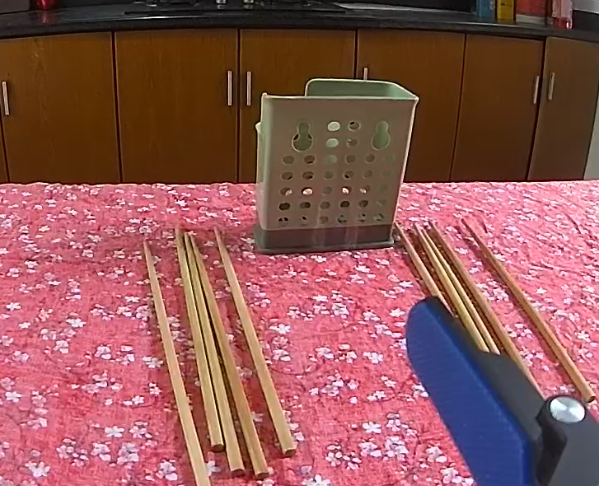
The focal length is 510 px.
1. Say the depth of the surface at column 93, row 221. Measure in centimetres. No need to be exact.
45 cm
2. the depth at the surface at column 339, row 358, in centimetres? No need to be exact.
32 cm
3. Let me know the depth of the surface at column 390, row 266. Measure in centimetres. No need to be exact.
42 cm
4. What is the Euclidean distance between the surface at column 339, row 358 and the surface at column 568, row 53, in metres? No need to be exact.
1.82 m
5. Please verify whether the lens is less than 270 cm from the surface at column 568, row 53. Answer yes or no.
yes
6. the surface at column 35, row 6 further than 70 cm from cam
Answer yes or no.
yes
